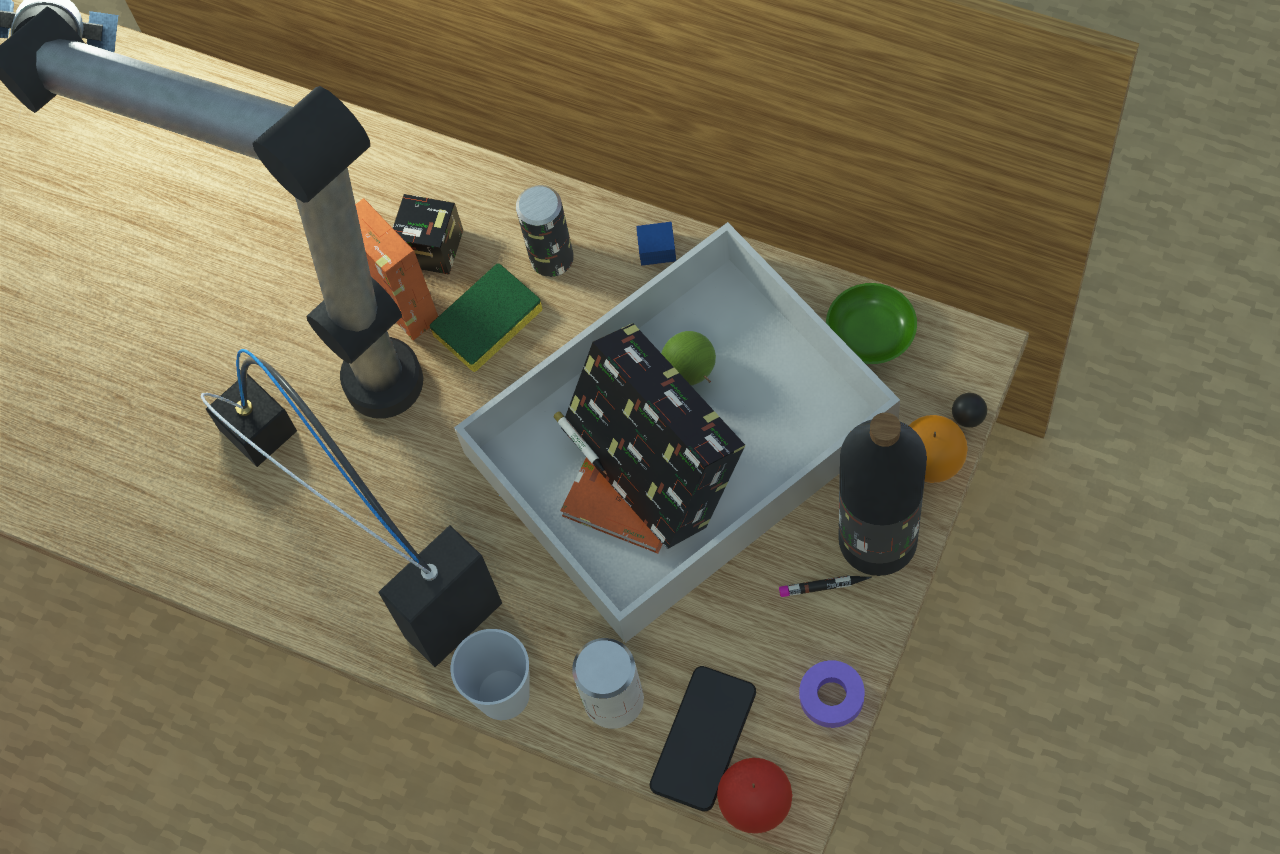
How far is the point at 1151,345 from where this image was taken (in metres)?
3.398

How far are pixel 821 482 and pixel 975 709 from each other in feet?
3.086

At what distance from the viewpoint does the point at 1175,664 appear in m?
3.182

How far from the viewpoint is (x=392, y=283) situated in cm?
236.9

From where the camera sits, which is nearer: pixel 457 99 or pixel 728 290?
pixel 728 290

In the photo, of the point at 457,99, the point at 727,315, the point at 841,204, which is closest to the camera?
the point at 727,315

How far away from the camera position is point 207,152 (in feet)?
8.626

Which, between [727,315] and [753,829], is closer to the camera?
[753,829]

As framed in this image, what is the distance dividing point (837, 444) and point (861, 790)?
0.982 m

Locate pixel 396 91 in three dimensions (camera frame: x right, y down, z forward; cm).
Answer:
(-37.1, -51.1, 320.2)

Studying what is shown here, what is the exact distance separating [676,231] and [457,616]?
56.2 centimetres

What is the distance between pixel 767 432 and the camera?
2411 mm

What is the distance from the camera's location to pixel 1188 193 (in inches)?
137.98

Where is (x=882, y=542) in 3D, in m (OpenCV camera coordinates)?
(0.258, 0.123, 2.238)

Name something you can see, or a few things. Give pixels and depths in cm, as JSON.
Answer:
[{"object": "box", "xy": [653, 435], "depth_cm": 227.3}]

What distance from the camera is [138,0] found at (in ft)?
10.798

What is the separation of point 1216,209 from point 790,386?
4.435 feet

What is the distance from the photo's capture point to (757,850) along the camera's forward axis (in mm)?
3119
